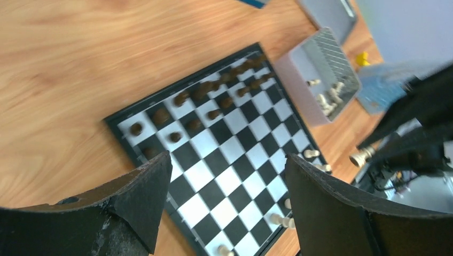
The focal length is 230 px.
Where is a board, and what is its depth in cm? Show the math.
Position in the image: (228, 190)
Edges: (180, 80), (273, 243)
Size in pixels = √((273 − 180)² + (243 − 80)²) = 188 px
Physical size ≈ 31.4 cm
Depth = focal length × physical size ÷ size in pixels = 230 × 31.4 ÷ 188 = 38.4 cm
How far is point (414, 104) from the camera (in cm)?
23.0
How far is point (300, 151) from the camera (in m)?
0.46
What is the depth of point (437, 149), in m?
0.52
